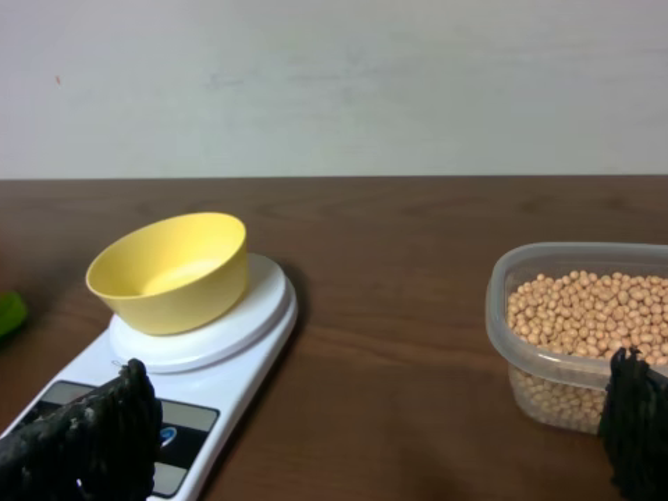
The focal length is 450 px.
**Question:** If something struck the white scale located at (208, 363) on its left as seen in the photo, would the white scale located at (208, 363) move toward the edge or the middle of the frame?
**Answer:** the middle

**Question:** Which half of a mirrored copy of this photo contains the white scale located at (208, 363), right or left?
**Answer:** right

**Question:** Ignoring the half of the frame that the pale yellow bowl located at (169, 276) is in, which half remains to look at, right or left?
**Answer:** right

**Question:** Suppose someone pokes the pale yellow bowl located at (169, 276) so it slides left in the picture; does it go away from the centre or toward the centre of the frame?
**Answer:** away from the centre

